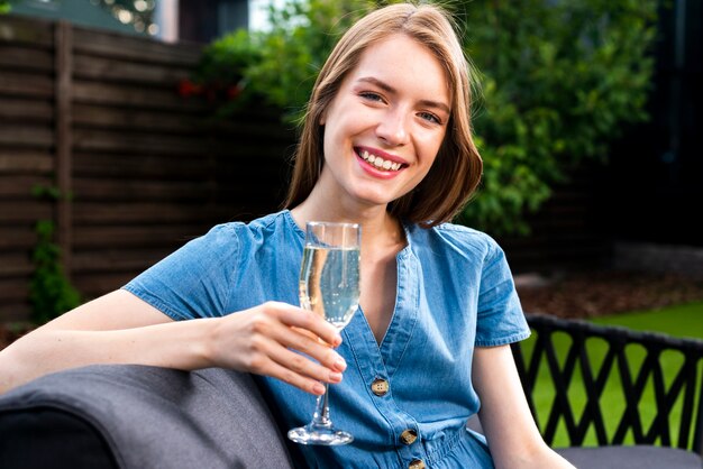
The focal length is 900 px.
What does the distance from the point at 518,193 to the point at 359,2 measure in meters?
1.81

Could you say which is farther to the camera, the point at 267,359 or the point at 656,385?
the point at 656,385

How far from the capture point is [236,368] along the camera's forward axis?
1270 mm

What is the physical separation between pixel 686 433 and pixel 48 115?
16.3ft

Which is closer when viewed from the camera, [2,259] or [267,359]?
[267,359]

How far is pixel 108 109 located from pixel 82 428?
19.4 feet

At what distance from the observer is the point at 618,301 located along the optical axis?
8602 mm

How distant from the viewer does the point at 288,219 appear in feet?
5.84

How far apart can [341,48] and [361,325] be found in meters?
0.54

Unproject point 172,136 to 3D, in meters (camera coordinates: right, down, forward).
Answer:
(-1.43, -0.79, 7.21)

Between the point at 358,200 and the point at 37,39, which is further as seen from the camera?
the point at 37,39

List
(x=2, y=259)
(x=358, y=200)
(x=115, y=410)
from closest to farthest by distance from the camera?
1. (x=115, y=410)
2. (x=358, y=200)
3. (x=2, y=259)

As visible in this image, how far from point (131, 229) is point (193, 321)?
5773 mm

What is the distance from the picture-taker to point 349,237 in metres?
1.33

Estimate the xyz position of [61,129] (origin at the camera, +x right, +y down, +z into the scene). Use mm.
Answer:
(-2042, -739, 6332)

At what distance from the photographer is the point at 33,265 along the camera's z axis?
6.23 metres

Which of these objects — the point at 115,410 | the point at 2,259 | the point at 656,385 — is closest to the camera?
the point at 115,410

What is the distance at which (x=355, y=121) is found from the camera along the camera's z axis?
1.65 meters

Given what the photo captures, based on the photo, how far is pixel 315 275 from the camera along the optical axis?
130cm

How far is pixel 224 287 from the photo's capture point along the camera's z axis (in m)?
1.60

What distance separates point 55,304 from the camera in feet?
20.5

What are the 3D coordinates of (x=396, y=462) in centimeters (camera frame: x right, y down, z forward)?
(8, 43, 168)

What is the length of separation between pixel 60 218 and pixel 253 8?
21.2 ft
